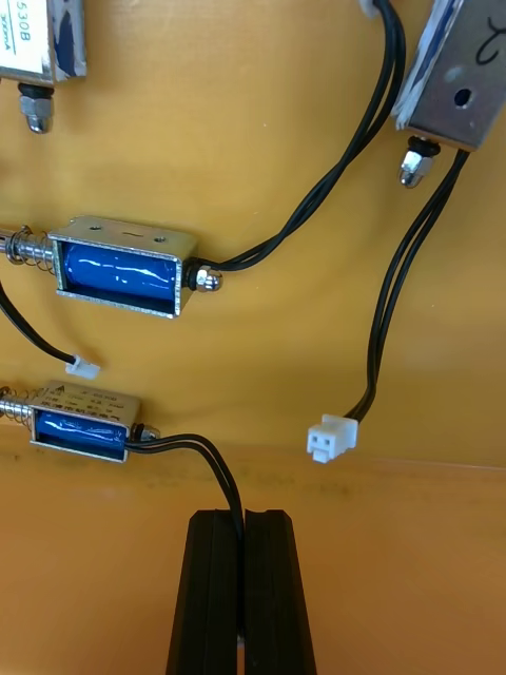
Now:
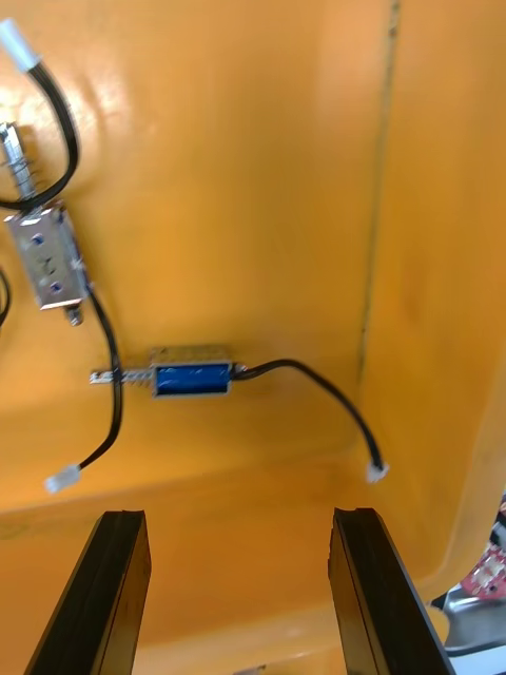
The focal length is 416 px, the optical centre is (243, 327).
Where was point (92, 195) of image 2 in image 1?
out of view
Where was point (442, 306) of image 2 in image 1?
out of view
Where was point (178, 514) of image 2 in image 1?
[455, 512]
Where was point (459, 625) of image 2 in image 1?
out of view
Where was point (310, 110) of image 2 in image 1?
out of view
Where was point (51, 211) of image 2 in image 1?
out of view
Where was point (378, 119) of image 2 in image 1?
out of view
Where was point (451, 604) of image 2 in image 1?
out of view
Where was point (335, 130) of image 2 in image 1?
out of view
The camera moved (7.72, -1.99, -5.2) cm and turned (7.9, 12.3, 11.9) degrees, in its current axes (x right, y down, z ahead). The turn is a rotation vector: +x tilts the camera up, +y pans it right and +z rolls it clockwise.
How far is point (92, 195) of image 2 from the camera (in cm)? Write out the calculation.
Same point in image 1: out of view, so can't triangulate
Depth by eye ≈ 13.3 cm
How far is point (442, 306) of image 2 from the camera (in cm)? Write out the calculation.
Same point in image 1: out of view, so can't triangulate
Depth by eye ≈ 12.9 cm
